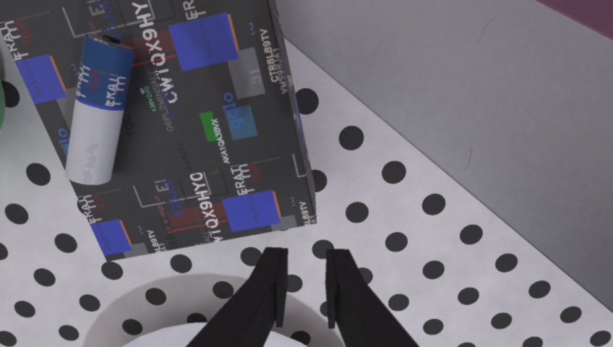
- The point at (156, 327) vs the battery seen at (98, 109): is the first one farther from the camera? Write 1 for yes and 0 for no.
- 1
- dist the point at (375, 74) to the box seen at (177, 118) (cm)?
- 9.8 cm
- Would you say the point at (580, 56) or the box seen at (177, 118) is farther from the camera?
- the point at (580, 56)
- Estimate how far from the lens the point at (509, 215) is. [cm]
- 18.2 cm
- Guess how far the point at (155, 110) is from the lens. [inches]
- 4.6 in
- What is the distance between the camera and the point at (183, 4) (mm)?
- 106 mm
